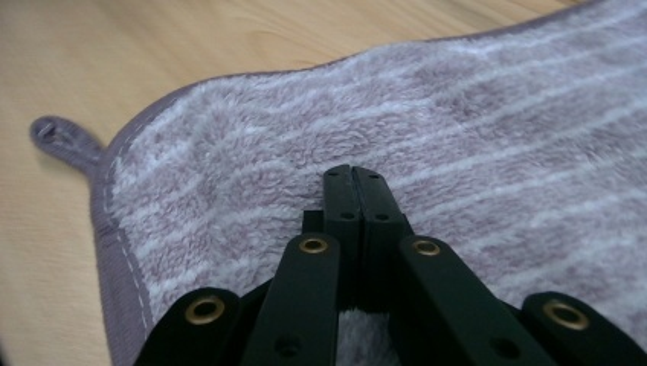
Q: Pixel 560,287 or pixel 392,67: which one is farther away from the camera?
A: Pixel 392,67 is further away.
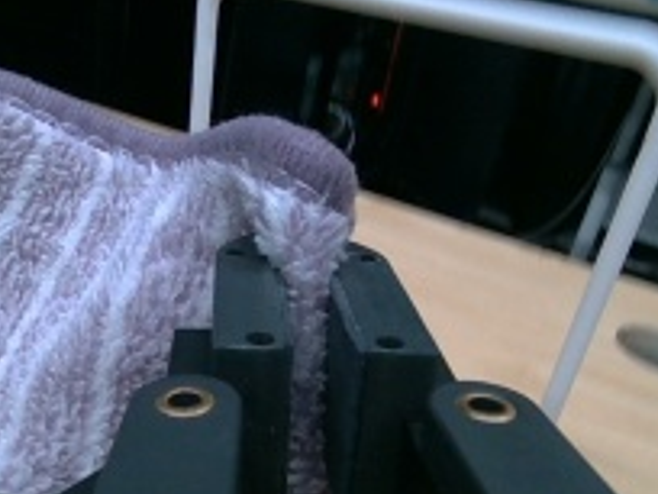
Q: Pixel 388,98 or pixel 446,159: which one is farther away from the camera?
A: Pixel 388,98 is further away.
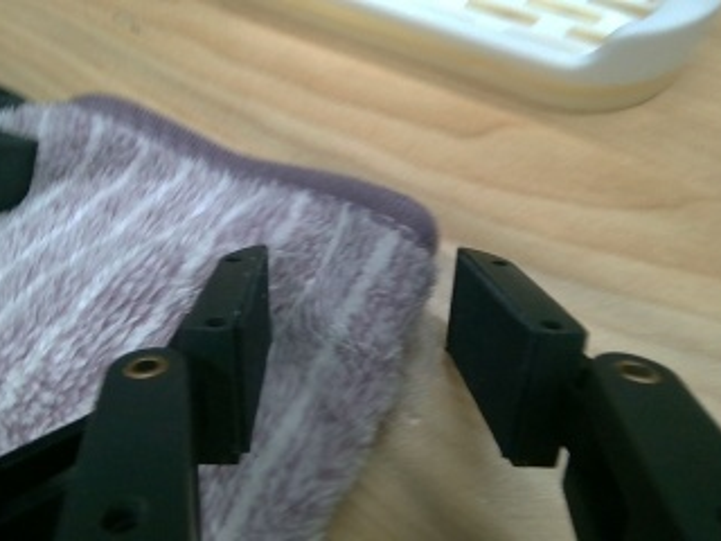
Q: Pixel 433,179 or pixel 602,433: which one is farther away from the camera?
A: Pixel 433,179 is further away.
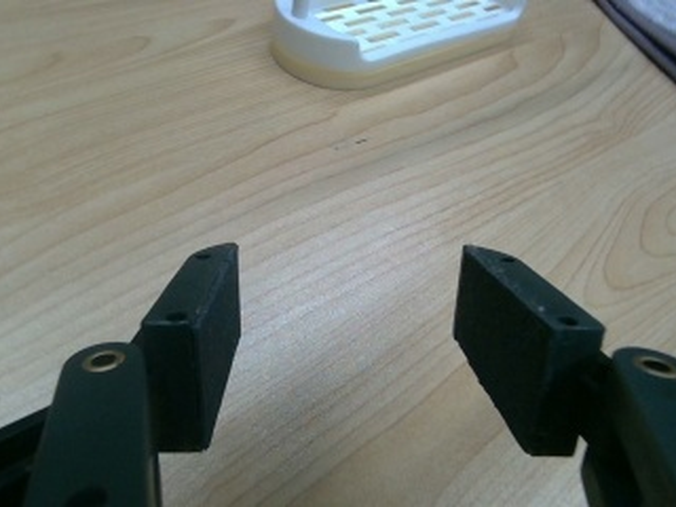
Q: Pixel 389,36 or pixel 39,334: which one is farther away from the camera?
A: Pixel 389,36 is further away.
